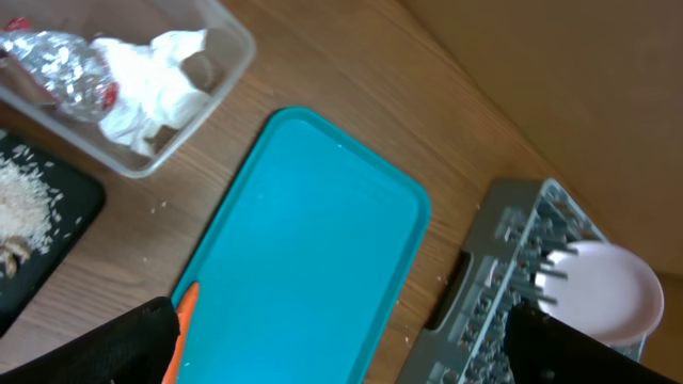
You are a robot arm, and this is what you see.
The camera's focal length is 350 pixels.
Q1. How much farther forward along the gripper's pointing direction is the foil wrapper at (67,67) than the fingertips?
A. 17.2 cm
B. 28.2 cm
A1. B

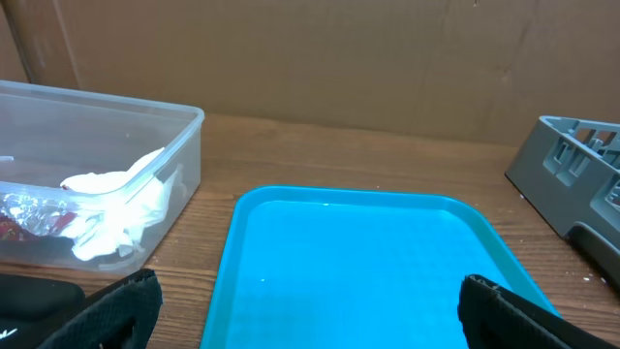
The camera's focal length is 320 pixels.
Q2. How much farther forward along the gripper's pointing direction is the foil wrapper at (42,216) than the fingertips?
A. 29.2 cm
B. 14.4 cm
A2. B

